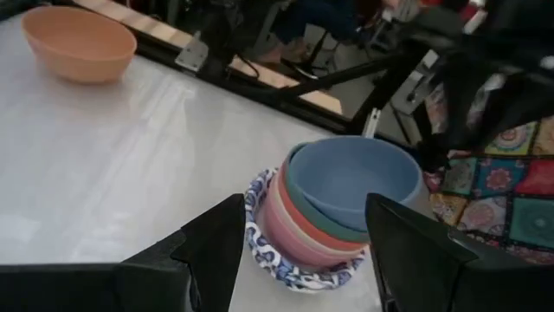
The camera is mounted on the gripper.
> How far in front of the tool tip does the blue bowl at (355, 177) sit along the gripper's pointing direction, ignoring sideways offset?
approximately 26.7 centimetres
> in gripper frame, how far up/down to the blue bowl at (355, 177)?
down 10.5 centimetres
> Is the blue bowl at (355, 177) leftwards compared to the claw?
no
